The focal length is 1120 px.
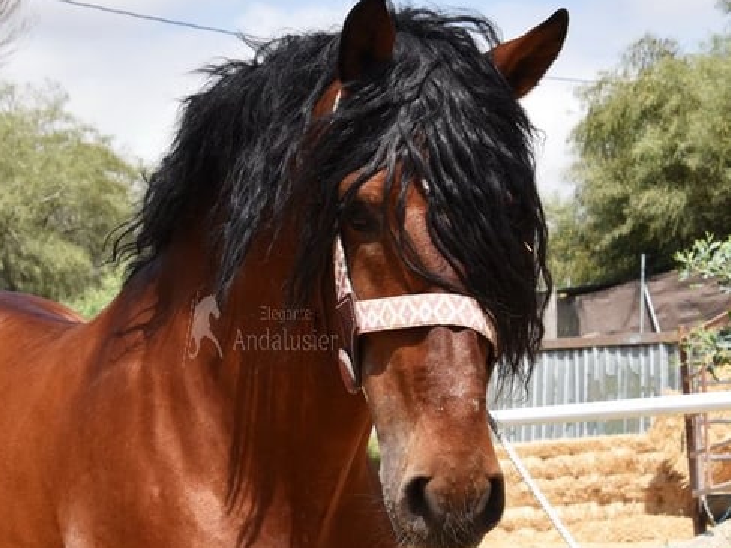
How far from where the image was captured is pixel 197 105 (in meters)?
2.04

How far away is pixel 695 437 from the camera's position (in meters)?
9.17

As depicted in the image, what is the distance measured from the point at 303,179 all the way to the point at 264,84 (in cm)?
27

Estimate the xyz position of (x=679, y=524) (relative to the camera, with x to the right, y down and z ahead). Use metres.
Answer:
(2.84, 2.27, 10.33)

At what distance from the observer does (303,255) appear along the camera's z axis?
66.3 inches

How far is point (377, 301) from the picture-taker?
158cm

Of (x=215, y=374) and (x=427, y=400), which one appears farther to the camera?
(x=215, y=374)

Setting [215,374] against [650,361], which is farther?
[650,361]

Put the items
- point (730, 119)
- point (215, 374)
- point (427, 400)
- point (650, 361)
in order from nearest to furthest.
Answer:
1. point (427, 400)
2. point (215, 374)
3. point (650, 361)
4. point (730, 119)

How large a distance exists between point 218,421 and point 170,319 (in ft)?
0.77

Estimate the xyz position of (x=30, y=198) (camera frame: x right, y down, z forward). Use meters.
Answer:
(-7.19, -1.62, 23.78)

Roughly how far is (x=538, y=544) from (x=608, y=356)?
129 inches

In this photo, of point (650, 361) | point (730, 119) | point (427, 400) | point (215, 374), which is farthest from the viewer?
point (730, 119)

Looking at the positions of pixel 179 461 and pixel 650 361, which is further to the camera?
pixel 650 361

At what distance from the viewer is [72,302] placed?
67.9 ft

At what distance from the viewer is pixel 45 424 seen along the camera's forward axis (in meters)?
2.03

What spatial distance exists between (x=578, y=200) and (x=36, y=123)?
41.2 feet

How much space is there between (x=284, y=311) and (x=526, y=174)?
0.44 metres

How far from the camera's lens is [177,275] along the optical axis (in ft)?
6.58

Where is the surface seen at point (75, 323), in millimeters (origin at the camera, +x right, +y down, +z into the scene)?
(-660, 113, 2523)

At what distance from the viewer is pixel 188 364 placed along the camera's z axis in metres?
1.85

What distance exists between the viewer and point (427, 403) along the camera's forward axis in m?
1.51

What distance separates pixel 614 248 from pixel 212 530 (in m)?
21.8
